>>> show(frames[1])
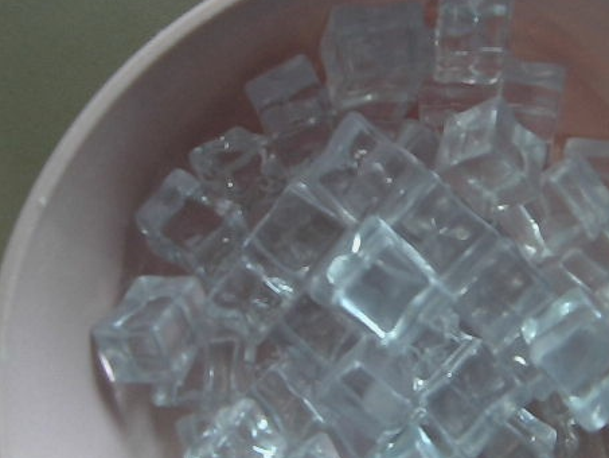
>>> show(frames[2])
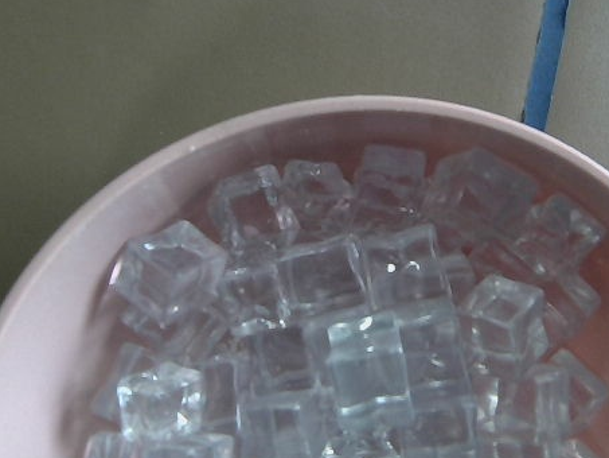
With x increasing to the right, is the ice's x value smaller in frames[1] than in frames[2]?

no

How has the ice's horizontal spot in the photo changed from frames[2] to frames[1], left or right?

right

